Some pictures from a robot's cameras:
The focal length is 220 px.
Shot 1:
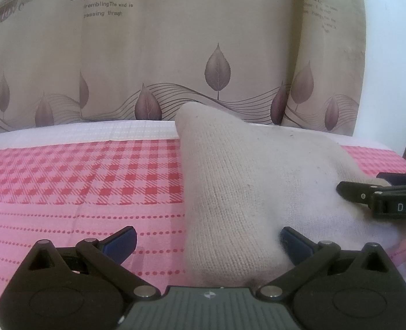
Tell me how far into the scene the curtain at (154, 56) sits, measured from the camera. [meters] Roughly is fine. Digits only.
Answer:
0.36
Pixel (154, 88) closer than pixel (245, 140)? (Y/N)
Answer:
N
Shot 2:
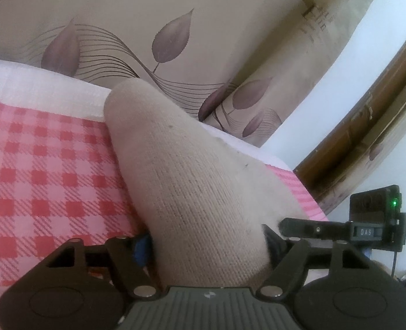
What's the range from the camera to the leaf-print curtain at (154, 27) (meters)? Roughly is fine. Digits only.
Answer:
0.25
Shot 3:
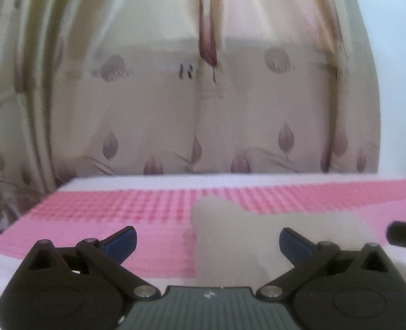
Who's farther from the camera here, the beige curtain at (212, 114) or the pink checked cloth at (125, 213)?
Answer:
beige curtain
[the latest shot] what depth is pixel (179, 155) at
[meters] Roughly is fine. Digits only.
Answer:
0.60
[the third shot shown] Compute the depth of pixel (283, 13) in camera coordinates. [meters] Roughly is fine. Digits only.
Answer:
0.48
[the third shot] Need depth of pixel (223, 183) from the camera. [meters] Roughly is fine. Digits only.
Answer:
0.54
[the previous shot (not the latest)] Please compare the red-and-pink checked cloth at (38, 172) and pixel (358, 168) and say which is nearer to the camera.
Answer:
red-and-pink checked cloth at (38, 172)
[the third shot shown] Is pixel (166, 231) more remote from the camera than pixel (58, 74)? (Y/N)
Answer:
N
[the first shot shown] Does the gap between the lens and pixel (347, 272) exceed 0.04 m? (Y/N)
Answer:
Y
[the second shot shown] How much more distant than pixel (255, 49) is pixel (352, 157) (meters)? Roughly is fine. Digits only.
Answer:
0.73
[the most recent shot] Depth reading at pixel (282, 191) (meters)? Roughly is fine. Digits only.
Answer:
0.48
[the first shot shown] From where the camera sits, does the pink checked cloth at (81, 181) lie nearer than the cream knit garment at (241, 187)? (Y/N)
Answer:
N
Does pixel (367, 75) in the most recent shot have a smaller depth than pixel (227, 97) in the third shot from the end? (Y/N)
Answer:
N
